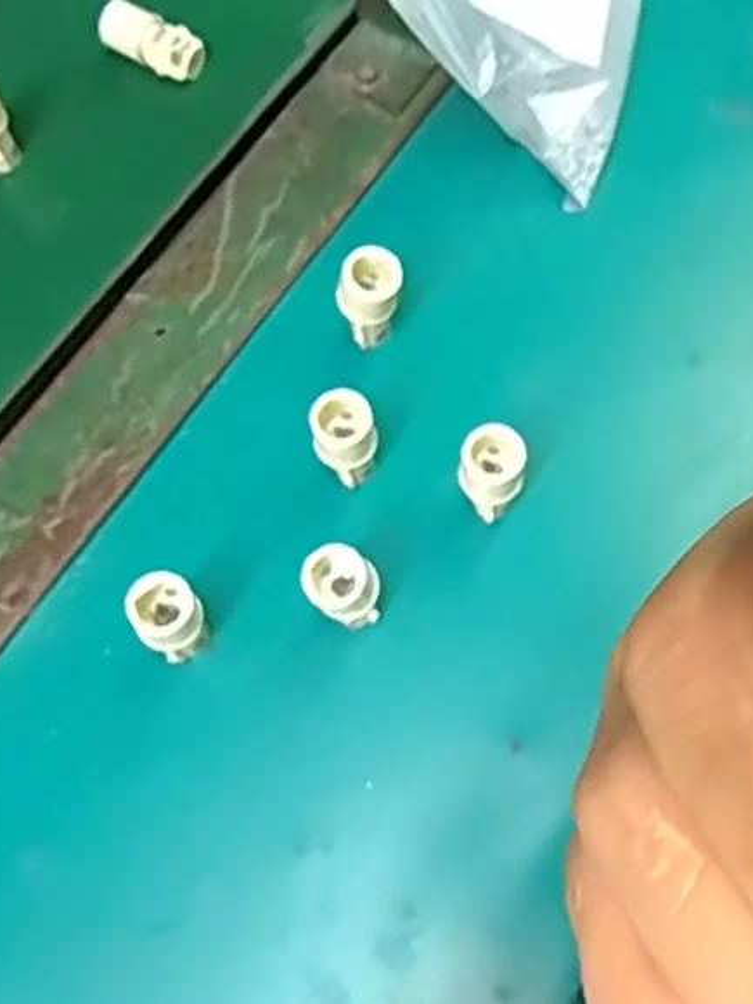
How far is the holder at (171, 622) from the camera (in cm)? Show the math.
Edge pixels: (141, 576), (192, 656)
True span ≈ 2.9 cm
Span in the image = √((192 - 141)² + (656 - 576)²) = 95 px
Focal length ≈ 1080 px
Distance from the camera = focal length · true span / span in the image = 1080 · 2.9 / 95 = 33.0 cm
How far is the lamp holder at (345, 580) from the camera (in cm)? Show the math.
Edge pixels: (343, 543), (343, 625)
True span ≈ 2.6 cm
Span in the image = 625 - 543 = 82 px
Distance from the camera = focal length · true span / span in the image = 1080 · 2.6 / 82 = 34.2 cm
